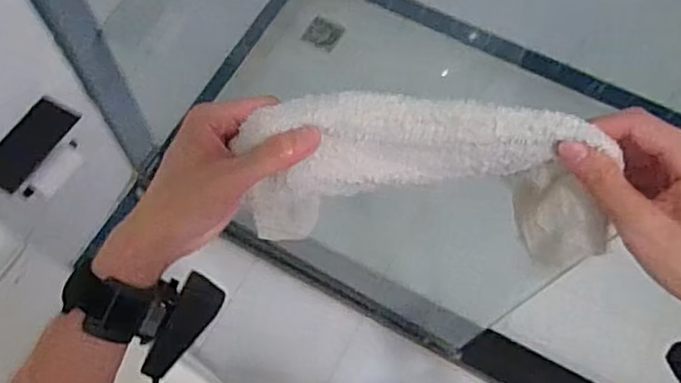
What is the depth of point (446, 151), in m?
0.36
